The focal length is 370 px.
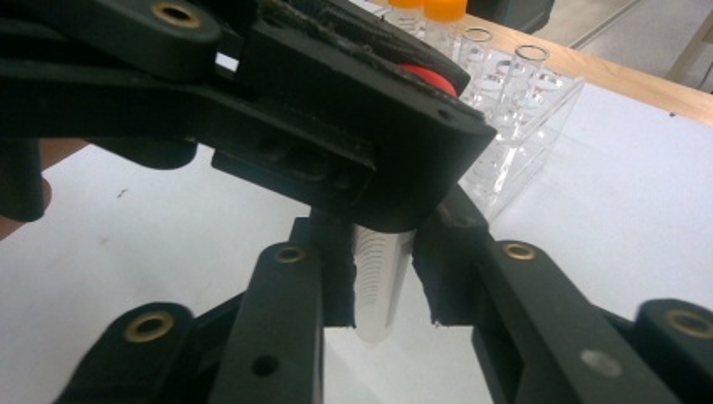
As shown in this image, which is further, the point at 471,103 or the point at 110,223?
the point at 110,223

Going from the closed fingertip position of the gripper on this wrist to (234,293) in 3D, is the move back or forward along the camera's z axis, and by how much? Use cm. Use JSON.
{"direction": "forward", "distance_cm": 9.5}

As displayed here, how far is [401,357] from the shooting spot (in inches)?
7.20

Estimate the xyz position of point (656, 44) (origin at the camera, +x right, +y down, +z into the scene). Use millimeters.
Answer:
(1497, -782, 1808)

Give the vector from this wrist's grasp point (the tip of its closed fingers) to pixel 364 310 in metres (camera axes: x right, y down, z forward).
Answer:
(-0.006, 0.031, 0.015)

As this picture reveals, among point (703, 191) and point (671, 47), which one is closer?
point (703, 191)

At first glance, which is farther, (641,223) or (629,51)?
(629,51)

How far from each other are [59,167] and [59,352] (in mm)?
156

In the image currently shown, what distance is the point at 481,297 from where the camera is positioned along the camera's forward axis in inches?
3.55

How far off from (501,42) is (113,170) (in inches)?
16.92

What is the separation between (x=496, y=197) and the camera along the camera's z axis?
0.755 feet

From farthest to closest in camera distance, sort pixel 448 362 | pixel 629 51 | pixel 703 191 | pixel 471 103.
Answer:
pixel 629 51 → pixel 703 191 → pixel 471 103 → pixel 448 362

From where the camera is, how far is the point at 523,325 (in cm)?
6.6

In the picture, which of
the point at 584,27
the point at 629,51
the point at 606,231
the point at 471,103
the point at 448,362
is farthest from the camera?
the point at 584,27

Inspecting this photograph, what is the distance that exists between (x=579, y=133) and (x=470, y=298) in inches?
10.38

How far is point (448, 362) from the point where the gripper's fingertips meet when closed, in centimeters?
10.7

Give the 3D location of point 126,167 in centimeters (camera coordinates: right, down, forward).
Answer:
(-17.4, -2.6, 27.5)

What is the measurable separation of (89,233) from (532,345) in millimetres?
267

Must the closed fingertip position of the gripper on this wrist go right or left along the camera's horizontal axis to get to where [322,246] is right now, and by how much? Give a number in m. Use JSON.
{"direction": "left", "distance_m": 0.017}

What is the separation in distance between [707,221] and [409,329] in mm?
211

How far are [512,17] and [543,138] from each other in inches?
59.16

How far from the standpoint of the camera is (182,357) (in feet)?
0.203

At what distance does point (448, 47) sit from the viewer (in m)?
0.192

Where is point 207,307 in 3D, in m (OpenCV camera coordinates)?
(-0.082, 0.058, 0.202)

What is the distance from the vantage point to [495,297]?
0.079 metres

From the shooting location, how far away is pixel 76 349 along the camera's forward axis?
187 millimetres

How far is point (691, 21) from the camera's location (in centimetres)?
197.2
